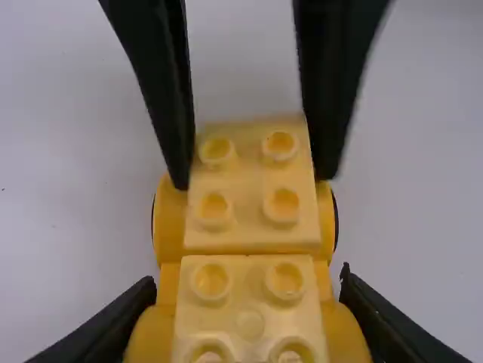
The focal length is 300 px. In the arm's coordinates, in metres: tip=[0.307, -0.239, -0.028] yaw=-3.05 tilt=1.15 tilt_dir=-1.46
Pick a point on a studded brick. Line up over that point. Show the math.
Studded brick: at (253, 182)
Where the gripper would land: (249, 291)
Error right in the image ≈ 0.002 m
Error up in the image ≈ 0.015 m
Image right, in the arm's axes = (cos(yaw), sin(yaw)) = (cos(-3.05), sin(-3.05)) = (-0.996, -0.091)
Image up, in the arm's axes = (-sin(yaw), cos(yaw)) = (0.091, -0.996)
Move = error right × image right + error up × image up = 0.002 × (-0.996, -0.091) + 0.015 × (0.091, -0.996) = (-0.001, -0.015) m
New position = tip + move = (0.307, -0.239) + (-0.001, -0.015) = (0.306, -0.254) m
Length of the move = √((-0.001)² + (-0.015)²) = 0.015 m
Lined up before moving (within 0.02 m)? 0.015 < 0.02, so yes
